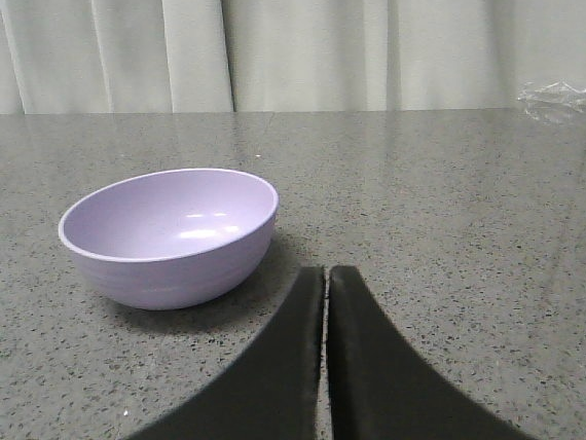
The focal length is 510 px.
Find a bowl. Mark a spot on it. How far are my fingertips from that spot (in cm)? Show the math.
Where the fingertips would meet: pixel (328, 306), depth: about 12.0 cm
Bowl: pixel (170, 235), depth: about 37.3 cm
Forward = object depth - fingertip depth = 37.3 - 12.0 = 25.3 cm
Right of the fingertips: about -11.4 cm
Down from the fingertips: about 1.1 cm
Straight-line distance = sqrt(forward^2 + right^2 + down^2) = sqrt(25.3^2 + (-11.4)^2 + 1.1^2) = 27.8 cm
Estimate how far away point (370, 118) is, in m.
0.74
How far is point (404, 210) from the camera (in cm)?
45.3
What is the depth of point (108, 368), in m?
0.28
